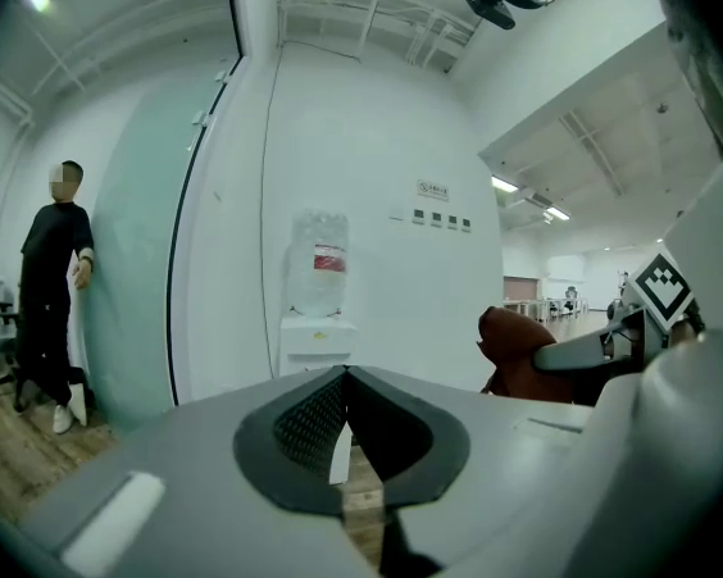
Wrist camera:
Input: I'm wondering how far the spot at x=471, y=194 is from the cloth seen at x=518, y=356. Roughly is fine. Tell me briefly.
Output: My estimate is 145cm.
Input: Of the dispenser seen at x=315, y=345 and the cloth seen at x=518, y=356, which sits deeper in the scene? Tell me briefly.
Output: The dispenser is more distant.
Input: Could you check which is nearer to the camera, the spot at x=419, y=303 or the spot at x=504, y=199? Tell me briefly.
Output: The spot at x=419, y=303 is closer to the camera.
